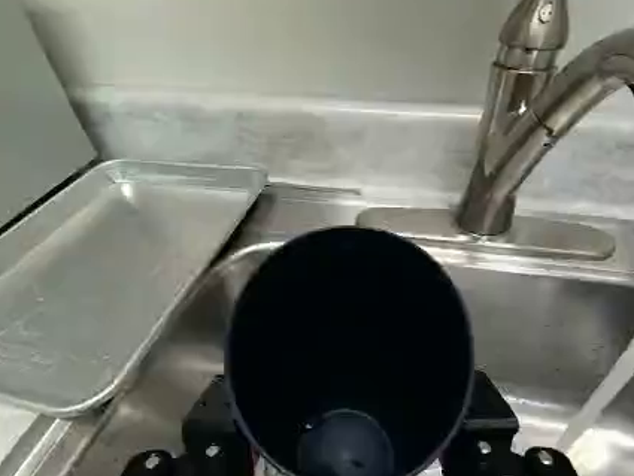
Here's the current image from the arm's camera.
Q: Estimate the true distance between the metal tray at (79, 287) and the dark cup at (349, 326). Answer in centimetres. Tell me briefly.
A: Close to 30.7 cm.
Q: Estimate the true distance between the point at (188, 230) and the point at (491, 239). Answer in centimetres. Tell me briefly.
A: Close to 32.2 cm.
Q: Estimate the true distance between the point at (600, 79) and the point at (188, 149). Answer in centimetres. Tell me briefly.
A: Close to 44.1 cm.
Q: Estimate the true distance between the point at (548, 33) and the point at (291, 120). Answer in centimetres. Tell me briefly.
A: Close to 26.5 cm.
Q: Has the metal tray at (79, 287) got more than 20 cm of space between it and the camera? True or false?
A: true
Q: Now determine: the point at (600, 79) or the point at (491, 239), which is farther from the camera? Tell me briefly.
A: That would be the point at (491, 239).
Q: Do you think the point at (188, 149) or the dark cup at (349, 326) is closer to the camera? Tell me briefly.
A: The dark cup at (349, 326) sits closer.
